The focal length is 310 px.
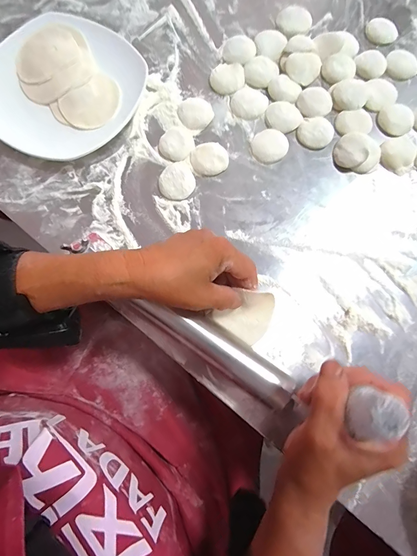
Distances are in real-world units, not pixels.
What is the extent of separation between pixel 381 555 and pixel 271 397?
380 millimetres

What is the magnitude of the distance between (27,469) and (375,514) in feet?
0.951

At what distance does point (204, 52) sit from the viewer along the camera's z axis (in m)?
0.386

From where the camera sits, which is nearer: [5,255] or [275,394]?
[5,255]

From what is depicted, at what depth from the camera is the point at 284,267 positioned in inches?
12.68

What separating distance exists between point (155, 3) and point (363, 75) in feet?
0.930

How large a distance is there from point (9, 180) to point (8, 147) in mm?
42

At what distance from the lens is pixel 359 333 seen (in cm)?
30.3

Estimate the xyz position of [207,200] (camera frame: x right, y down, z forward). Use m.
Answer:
(-0.001, -0.086, 0.340)

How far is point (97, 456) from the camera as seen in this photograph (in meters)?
0.248

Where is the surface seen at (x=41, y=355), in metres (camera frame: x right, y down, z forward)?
(-0.187, 0.087, 0.343)

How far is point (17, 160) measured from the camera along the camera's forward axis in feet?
1.142

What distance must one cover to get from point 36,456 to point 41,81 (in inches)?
14.90

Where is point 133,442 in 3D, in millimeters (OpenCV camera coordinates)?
(-74, 161, 301)

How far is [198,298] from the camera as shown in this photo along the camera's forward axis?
0.804 feet

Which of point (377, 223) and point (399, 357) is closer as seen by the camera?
point (399, 357)

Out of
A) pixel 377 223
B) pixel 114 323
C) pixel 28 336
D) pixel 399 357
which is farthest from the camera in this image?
pixel 114 323

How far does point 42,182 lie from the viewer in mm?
342

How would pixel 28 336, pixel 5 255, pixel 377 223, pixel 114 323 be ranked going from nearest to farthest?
1. pixel 5 255
2. pixel 28 336
3. pixel 377 223
4. pixel 114 323

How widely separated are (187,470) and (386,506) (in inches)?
7.41

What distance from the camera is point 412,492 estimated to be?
27.5 cm

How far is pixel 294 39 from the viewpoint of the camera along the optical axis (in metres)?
0.380

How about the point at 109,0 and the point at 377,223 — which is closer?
the point at 377,223
